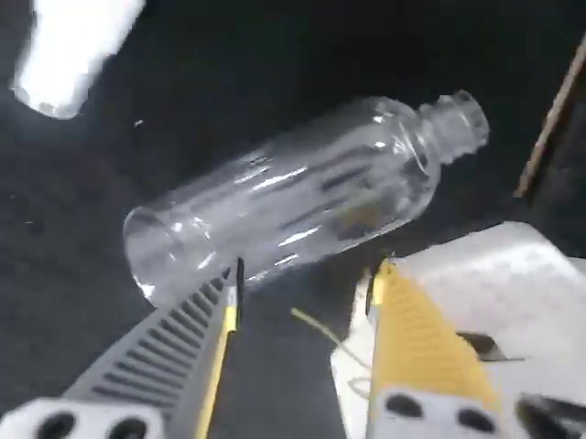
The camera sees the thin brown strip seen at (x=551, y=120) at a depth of 145 mm.
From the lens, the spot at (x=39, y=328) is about 179 mm away.
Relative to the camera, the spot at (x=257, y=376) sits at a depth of 197 mm.
